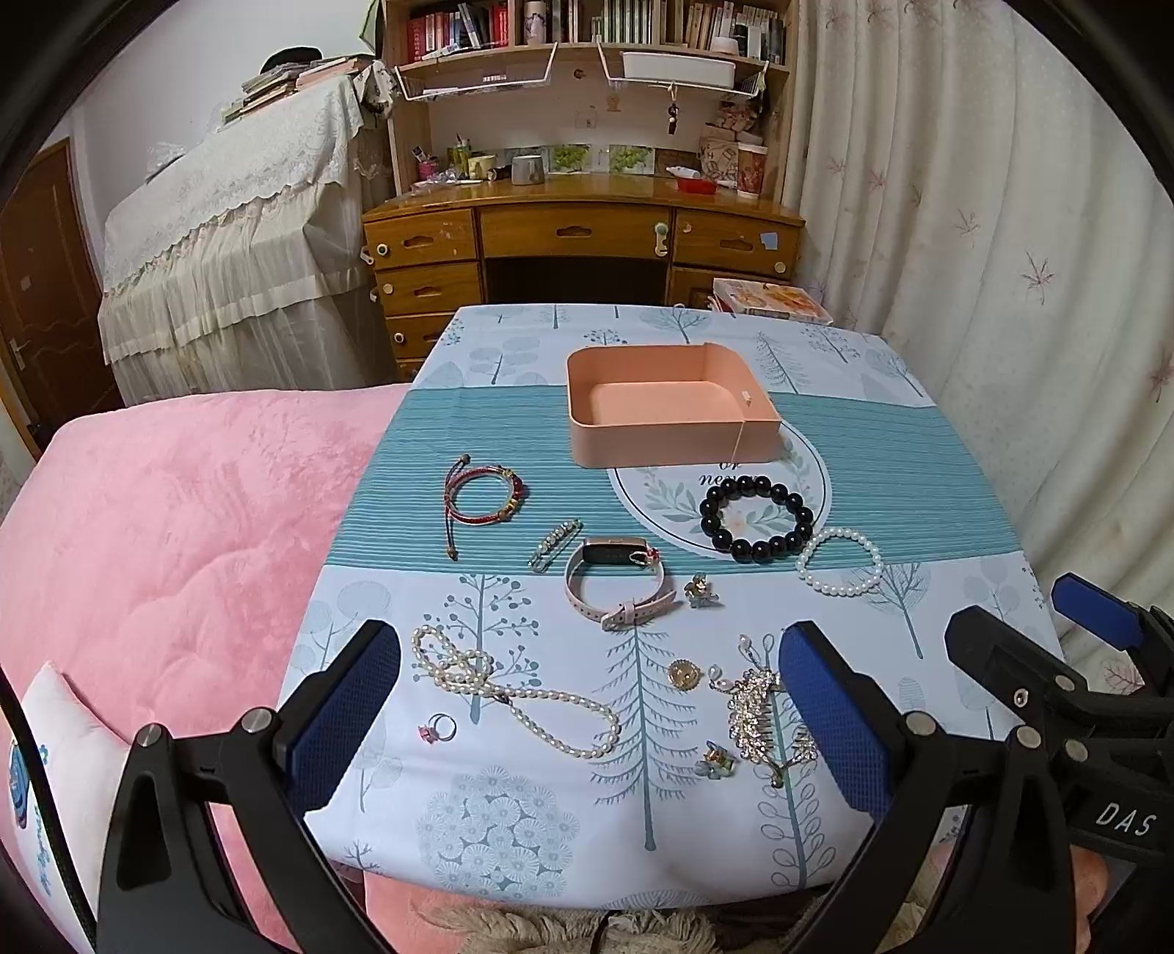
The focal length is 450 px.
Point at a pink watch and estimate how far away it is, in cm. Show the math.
Position in the image: (617, 551)
Endpoints: (568, 598), (661, 562)
Apparent size = √((661 - 568)² + (598 - 562)²) = 100 px
Physical size ≈ 6.7 cm
Distance from the camera = focal length · physical size / apparent size = 450 · 6.7 / 100 = 30.1 cm
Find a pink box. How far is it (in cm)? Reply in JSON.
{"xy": [646, 405], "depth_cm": 43.7}
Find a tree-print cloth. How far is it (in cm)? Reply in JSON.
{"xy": [486, 813], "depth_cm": 20.4}
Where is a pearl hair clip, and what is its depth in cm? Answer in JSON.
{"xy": [752, 726], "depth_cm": 22.8}
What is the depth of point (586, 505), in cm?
35.4
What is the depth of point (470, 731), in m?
0.237
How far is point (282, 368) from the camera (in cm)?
119.8
